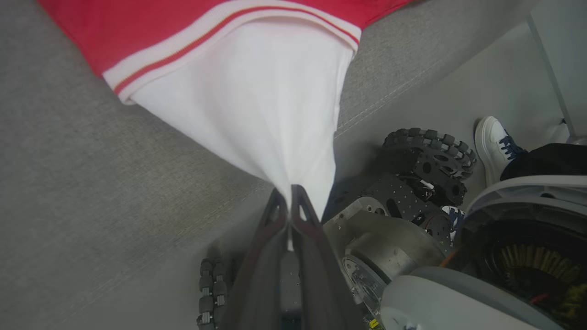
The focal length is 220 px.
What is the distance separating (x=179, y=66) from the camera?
12.9cm

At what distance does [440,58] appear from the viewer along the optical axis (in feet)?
0.857

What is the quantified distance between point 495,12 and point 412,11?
0.192 meters

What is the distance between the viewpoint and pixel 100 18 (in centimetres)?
11.2

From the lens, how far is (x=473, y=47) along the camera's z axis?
0.291 meters

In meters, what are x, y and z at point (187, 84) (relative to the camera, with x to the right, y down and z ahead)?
(-0.063, -0.054, 0.131)

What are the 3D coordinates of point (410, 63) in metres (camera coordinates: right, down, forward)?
(0.126, -0.122, 0.237)

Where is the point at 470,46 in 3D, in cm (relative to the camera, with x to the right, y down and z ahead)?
(23.7, -17.4, 28.7)

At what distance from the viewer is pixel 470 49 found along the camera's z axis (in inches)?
11.38

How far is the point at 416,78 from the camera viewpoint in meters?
0.244

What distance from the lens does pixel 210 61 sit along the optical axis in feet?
0.432

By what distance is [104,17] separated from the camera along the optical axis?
11.2 cm

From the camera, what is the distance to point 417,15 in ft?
0.770
